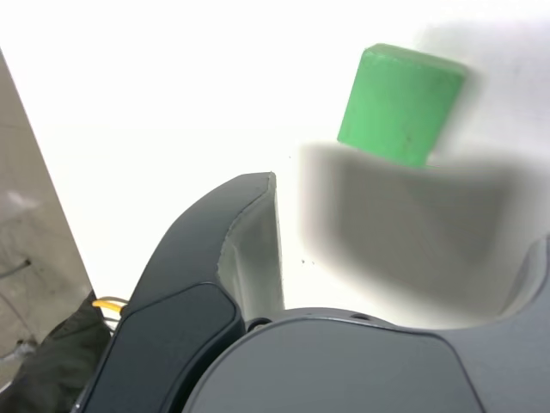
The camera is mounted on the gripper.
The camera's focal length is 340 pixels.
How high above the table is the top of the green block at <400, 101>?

Around 1.4 inches

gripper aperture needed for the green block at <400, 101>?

Around 1.6 inches

